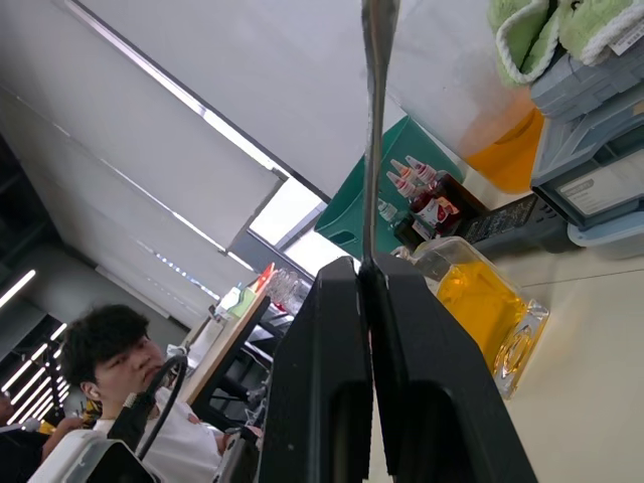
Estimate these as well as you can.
Need depth of pixel [472, 314] from the camera. Report lengths in m. Answer in a sentence.
I'd estimate 0.324 m.
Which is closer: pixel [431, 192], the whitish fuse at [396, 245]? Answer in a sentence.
I'd need a view that shows the whitish fuse, and this one doesn't.
Could you estimate how far pixel [604, 121] is from the camera (m)? Answer in a sentence.
It's 0.289 m away.
